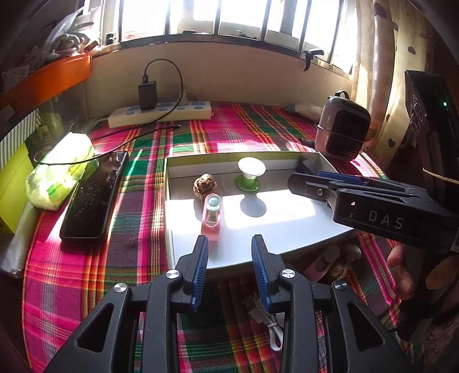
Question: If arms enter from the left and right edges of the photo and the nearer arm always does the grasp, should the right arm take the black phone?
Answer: No.

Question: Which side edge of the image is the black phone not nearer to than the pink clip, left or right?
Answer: Right.

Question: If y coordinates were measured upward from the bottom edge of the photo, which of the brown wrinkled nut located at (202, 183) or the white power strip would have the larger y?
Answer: The white power strip.

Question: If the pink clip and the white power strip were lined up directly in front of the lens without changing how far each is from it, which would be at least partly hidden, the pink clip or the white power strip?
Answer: The white power strip.

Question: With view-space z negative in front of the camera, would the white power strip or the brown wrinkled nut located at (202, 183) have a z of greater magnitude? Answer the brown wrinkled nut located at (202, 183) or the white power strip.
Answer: The white power strip.

